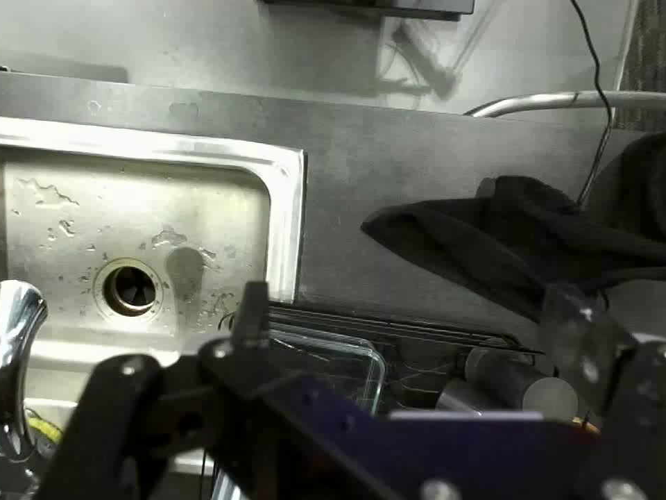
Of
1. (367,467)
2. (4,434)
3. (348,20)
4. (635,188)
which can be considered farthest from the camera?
(348,20)

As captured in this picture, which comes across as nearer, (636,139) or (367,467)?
(367,467)

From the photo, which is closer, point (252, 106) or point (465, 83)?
point (252, 106)

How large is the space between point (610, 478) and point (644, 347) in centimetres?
6.4

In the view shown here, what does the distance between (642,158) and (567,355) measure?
594 millimetres

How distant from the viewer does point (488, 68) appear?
1.472 metres

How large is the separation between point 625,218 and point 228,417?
2.118 feet

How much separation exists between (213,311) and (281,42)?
912mm

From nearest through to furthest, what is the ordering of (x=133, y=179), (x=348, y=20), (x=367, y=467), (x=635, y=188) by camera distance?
1. (x=367, y=467)
2. (x=635, y=188)
3. (x=133, y=179)
4. (x=348, y=20)

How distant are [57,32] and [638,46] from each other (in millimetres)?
1648

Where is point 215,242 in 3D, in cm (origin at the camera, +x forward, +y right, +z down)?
(79.9, -18.7, -1.2)

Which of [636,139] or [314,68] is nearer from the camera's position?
[636,139]

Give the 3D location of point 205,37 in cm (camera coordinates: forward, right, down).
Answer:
(141.3, -35.9, -59.6)

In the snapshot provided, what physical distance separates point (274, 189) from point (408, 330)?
25.2 cm

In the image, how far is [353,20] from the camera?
1.424 meters

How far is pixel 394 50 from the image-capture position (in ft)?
4.744

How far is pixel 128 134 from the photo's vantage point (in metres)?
0.634

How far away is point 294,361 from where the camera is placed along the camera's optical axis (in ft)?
2.188

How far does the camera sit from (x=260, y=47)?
1.425m

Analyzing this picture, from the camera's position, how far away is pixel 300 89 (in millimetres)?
1455

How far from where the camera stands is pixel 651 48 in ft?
4.914

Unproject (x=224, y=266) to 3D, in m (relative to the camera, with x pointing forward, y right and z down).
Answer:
(0.807, -0.174, 0.026)

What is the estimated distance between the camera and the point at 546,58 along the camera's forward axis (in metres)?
1.482
